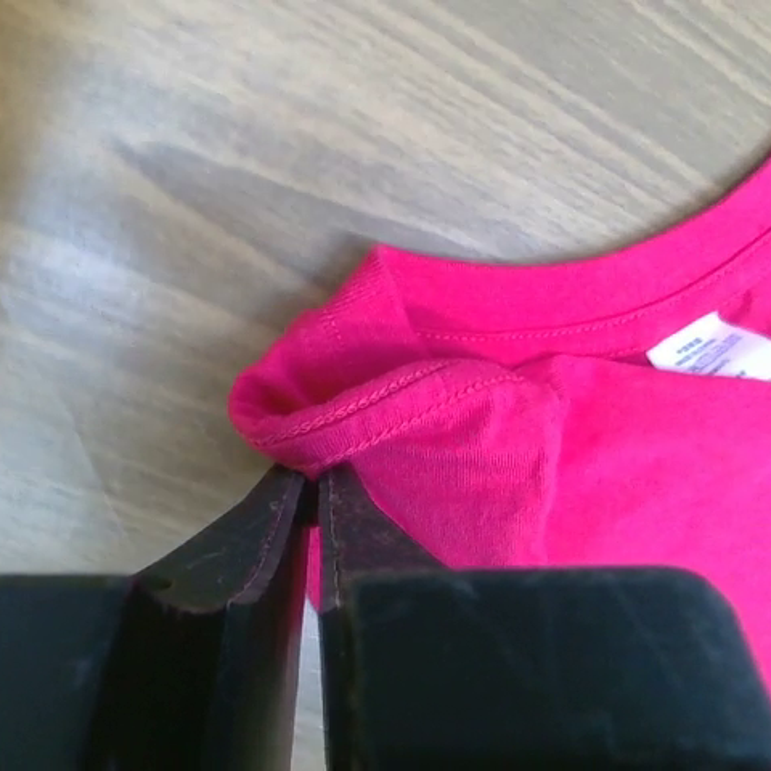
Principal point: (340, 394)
Tell me the x, y, z offset in cm from the gripper's fingertips to the small white label, along camera axes x right, y down, z forward. 10.5, -2.9, 1.7
